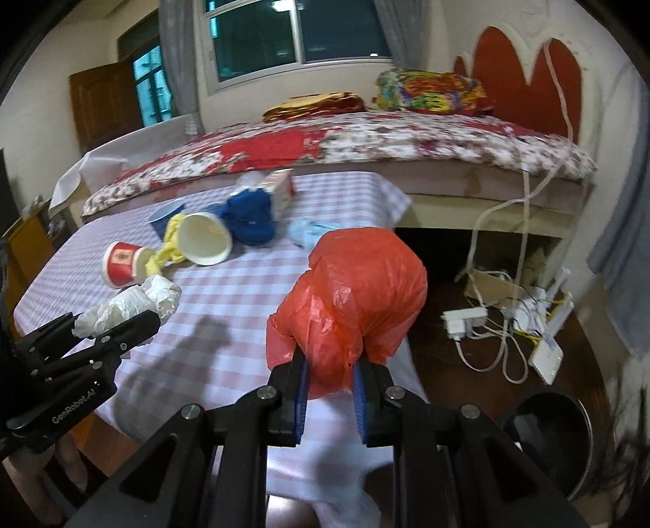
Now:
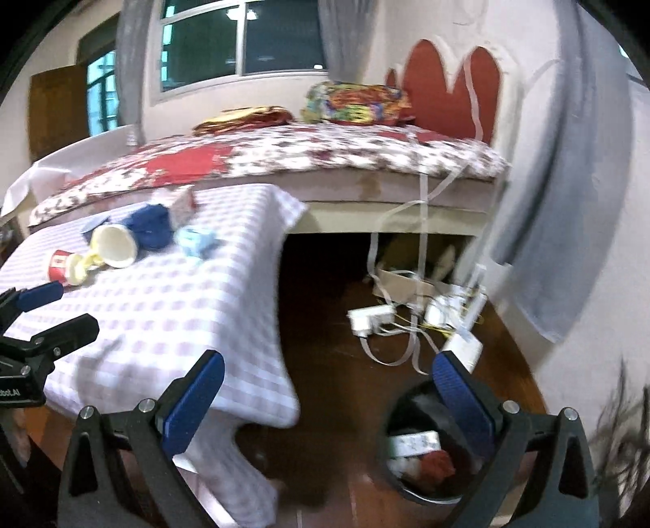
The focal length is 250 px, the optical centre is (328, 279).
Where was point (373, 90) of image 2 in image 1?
[448, 78]
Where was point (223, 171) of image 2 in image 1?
[317, 156]
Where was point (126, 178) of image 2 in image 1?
[197, 163]
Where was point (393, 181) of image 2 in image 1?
[495, 177]
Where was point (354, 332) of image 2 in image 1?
[449, 335]
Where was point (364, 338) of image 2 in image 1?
[458, 341]
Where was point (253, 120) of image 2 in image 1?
[327, 106]
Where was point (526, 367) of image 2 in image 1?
[601, 380]
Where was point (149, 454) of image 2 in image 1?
on the gripper
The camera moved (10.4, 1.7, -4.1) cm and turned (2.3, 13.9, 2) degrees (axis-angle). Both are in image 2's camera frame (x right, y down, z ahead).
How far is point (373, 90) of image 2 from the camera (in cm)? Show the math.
Match in image 1: (448, 78)
Lens distortion: too large to triangulate
Depth by eye ≈ 109.2 cm
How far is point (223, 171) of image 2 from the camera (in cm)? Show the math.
Match in image 1: (317, 156)
Lens distortion: too large to triangulate
Depth by eye ≈ 53.9 cm
